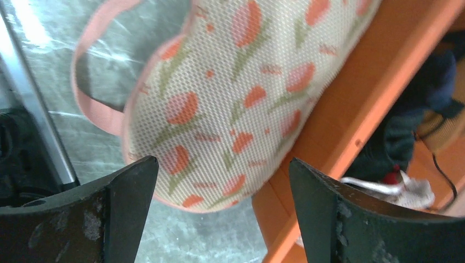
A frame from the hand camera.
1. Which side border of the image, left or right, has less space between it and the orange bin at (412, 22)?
right
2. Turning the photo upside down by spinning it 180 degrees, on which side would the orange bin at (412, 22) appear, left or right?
left
